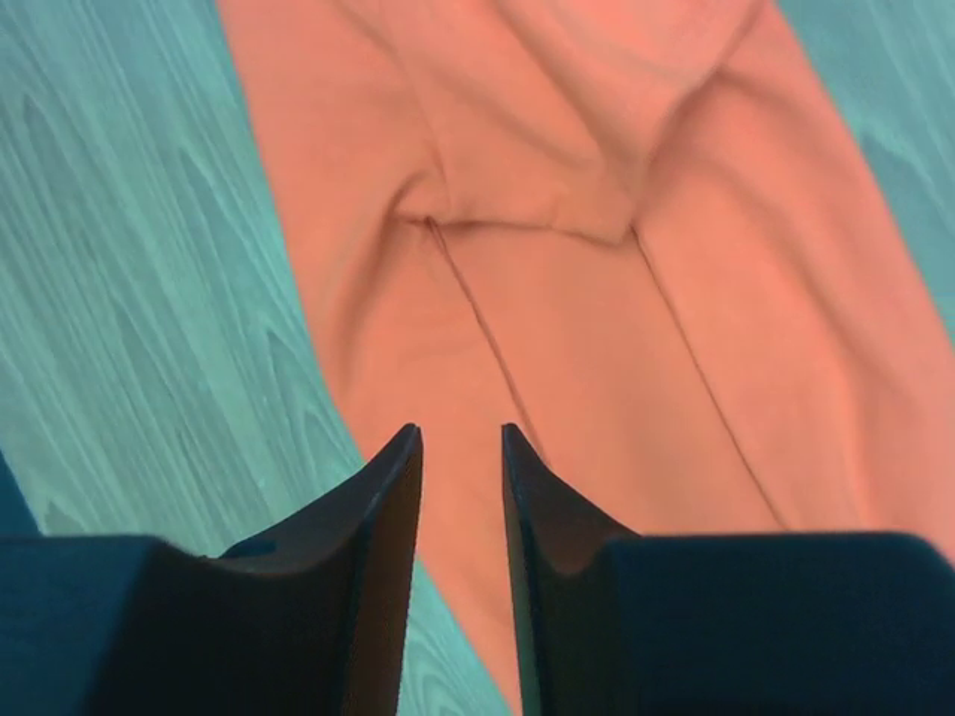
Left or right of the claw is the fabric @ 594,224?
From what I can see, right.
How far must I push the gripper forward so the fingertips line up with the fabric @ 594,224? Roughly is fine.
13 centimeters more.
